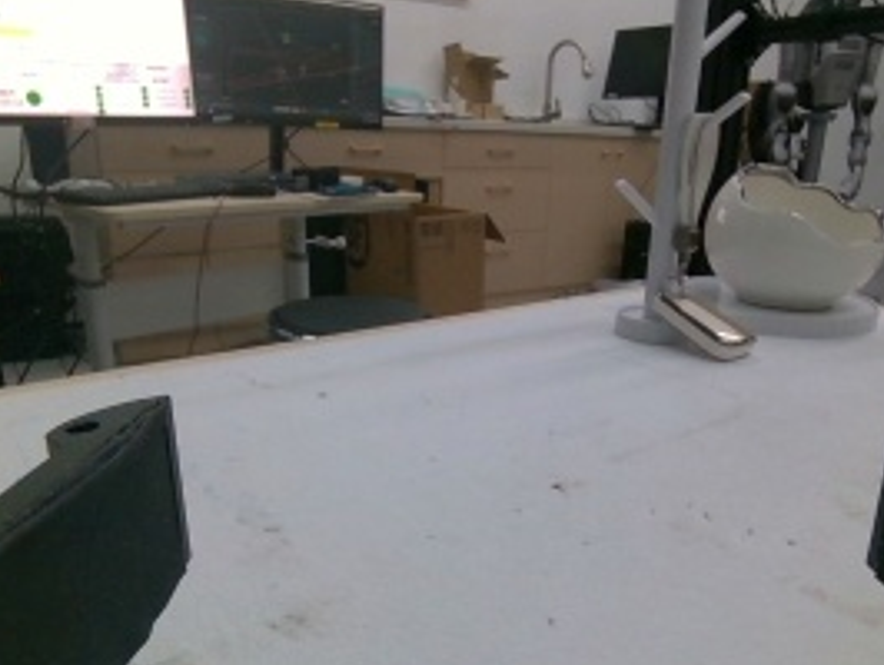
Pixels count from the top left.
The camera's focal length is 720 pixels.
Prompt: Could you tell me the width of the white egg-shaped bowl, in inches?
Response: 4.8 inches

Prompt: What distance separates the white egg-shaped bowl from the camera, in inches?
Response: 20.8 inches

